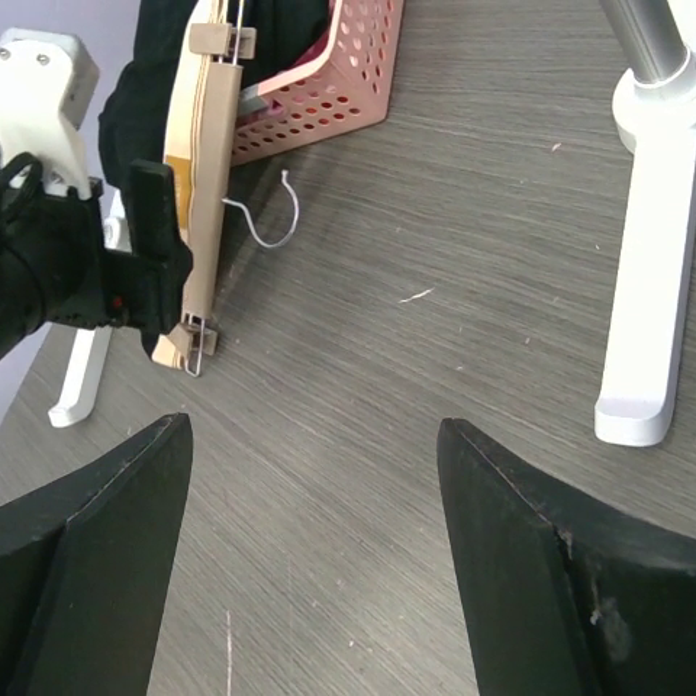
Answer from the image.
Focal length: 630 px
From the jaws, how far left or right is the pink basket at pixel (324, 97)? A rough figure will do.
5 millimetres right.
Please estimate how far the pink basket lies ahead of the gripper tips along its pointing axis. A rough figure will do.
350 millimetres.
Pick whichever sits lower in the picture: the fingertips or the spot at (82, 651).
The spot at (82, 651).
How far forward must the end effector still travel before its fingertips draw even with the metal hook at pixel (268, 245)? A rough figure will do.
318 millimetres.
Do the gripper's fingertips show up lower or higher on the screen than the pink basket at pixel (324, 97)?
Lower.
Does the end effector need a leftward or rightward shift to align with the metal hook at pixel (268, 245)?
Left.
